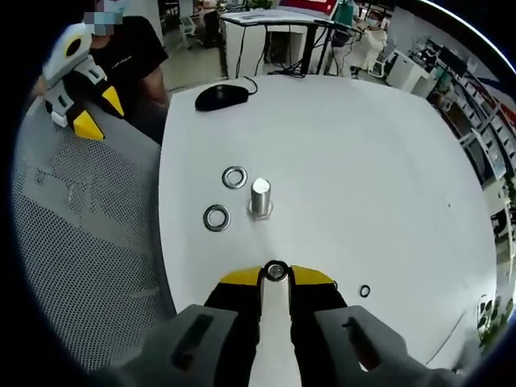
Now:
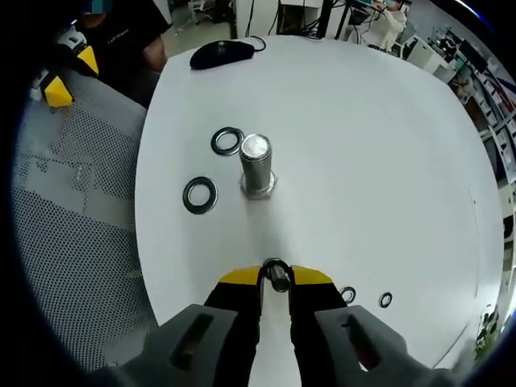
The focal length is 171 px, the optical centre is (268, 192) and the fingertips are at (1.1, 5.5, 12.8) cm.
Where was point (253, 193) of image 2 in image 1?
[257, 216]
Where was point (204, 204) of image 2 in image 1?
[221, 224]
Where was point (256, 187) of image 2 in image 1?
[259, 211]
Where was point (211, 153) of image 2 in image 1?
[222, 187]
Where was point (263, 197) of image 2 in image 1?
[264, 218]
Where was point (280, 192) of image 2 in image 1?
[277, 214]
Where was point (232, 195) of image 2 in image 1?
[241, 218]
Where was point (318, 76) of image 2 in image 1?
[303, 116]
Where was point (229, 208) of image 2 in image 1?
[239, 227]
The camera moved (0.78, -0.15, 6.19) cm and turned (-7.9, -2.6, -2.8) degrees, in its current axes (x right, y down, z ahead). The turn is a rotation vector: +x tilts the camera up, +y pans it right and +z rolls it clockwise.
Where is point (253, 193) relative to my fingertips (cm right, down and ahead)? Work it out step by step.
In image 1: (257, 216)
Lens distortion: small
With the camera's turn undone = (257, 216) rotated by (7.9, 2.6, 2.8) degrees = (264, 192)
Parallax in x = 264 − 253 = 11 px
Pixels from centre = 264 − 268 = -4 px
Depth = (focal length × move right − pixels from centre × move ahead) ÷ parallax = (171 × 0.78 − (-4) × 6.19) ÷ 11 = (133.38 − (-24.76)) ÷ 11 = 158.14 ÷ 11 = 14.4 cm
Right of the camera = (x − centre x) × depth ÷ focal length = (253 − 268) × 14.4 ÷ 171 = -1.3 cm
Down from the camera = (y − centre y) × depth ÷ focal length = (193 − 192) × 14.4 ÷ 171 = 0.1 cm
Offset = (right, down, depth) − fingertips = (-1.3, 0.1, 14.4) − (1.1, 5.5, 12.8) = (-2.4, -5.4, 1.6) cm
Would closing now pinch that exact spot? no
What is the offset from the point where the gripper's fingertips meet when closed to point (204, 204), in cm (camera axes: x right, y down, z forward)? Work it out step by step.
In image 1: (221, 224)
Lens distortion: small
With the camera's turn undone = (221, 224) rotated by (7.9, 2.6, 2.8) degrees = (229, 198)
Parallax in x = 229 − 204 = 25 px
Pixels from centre = 229 − 268 = -39 px
Depth = (focal length × move right − pixels from centre × move ahead) ÷ parallax = (171 × 0.78 − (-39) × 6.19) ÷ 25 = (133.38 − (-241.41)) ÷ 25 = 374.79 ÷ 25 = 15.0 cm
Right of the camera ≈ -5.9 cm
Down from the camera ≈ 1.1 cm
Offset = (right, down, depth) − fingertips = (-5.9, 1.1, 15.0) − (1.1, 5.5, 12.8) = (-7.0, -4.4, 2.2) cm
Would closing now pinch that exact spot? no
